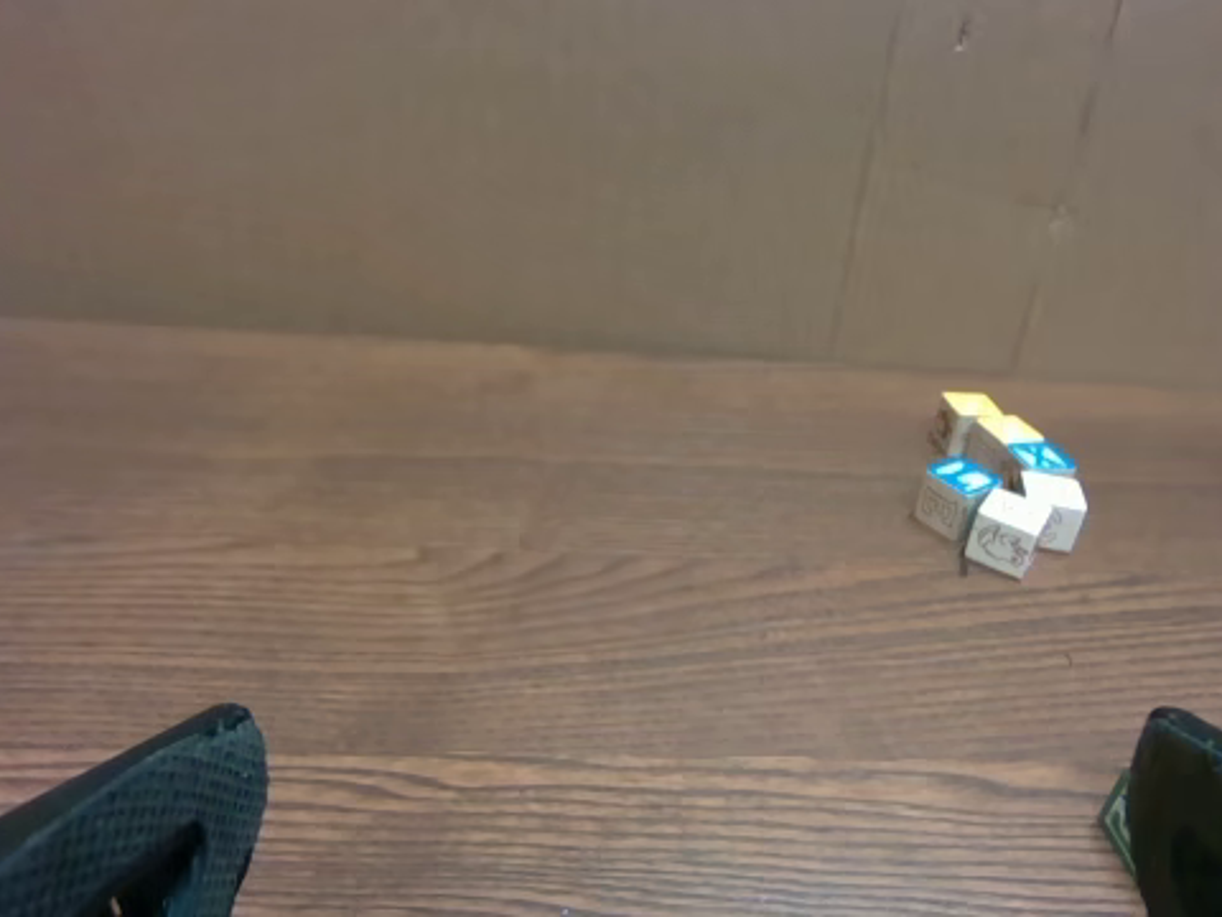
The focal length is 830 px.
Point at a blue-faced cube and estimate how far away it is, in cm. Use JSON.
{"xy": [955, 485], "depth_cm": 42.8}
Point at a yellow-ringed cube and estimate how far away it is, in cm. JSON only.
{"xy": [963, 406], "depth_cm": 50.9}
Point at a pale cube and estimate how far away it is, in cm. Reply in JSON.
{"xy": [1014, 518], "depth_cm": 40.4}
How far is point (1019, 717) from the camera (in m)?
0.330
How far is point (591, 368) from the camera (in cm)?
58.1
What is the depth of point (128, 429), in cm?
45.8
